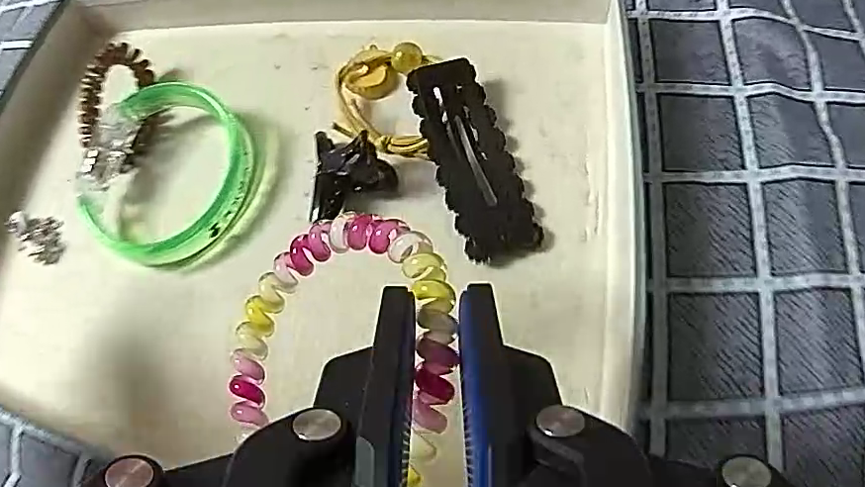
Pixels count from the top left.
**Where is the tray at column 109, row 350 relative to the black scalloped hair clip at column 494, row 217 in the image, left or right? Answer in JSON.**
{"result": "left"}

**Image-space vertical direction of the tray at column 109, row 350 relative to the black scalloped hair clip: up or down? Answer in JSON.**
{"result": "down"}

**Estimate the width of the black scalloped hair clip: is it above 2 in? Answer in JSON.**
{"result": false}

